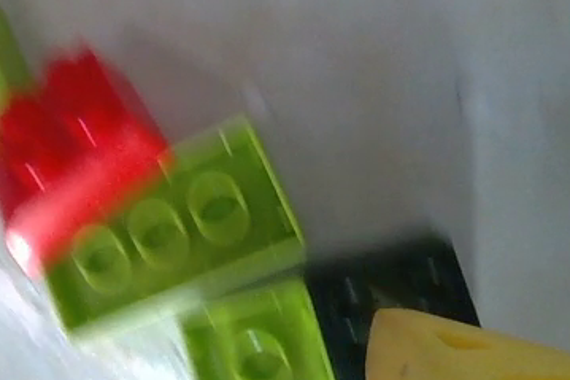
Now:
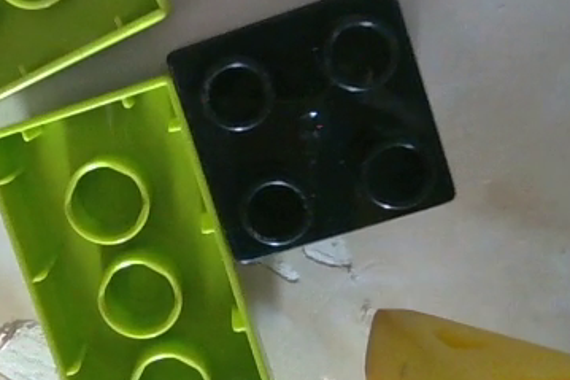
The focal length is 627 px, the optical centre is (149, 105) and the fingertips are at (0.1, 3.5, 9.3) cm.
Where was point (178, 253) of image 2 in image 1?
out of view
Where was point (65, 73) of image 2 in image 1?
[231, 270]
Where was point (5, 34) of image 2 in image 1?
[196, 245]
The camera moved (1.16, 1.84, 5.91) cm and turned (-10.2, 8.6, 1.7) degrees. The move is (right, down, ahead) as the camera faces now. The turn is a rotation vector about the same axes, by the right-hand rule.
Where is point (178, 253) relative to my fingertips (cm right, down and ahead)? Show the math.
In image 1: out of view, so can't triangulate
Depth by eye ~ 10.2 cm
Right of the camera = (x - centre x) * depth / focal length = (178 - 149) * 10.2 / 627 = 0.5 cm
Down from the camera = (y - centre y) * depth / focal length = (253 - 105) * 10.2 / 627 = 2.4 cm
Offset = (right, down, depth) - fingertips = (0.5, 2.4, 10.2) - (0.1, 3.5, 9.3) = (0.4, -1.1, 0.9) cm
Would closing now pinch that exact spot? maybe
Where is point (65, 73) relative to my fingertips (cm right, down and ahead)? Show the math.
In image 1: (231, 270)
Lens distortion: small
Without the rotation = (231, 270) rotated by (10.2, -8.6, -1.7) degrees = (138, 153)
Disparity in y = 153 - 73 = 80 px
Pixels from centre = 153 - 105 = 48 px
Depth = (focal length * move down - pixels from centre * move ahead) / disparity = (627 * 1.84 - 48 * 5.91) / 80 = (1153.68 - 283.68) / 80 = 870 / 80 = 10.9 cm
Right of the camera = (x - centre x) * depth / focal length = (65 - 149) * 10.9 / 627 = -1.5 cm
Down from the camera = (y - centre y) * depth / focal length = (73 - 105) * 10.9 / 627 = -0.6 cm
Offset = (right, down, depth) - fingertips = (-1.5, -0.6, 10.9) - (0.1, 3.5, 9.3) = (-1.6, -4.1, 1.6) cm
Would closing now pinch that exact spot? no
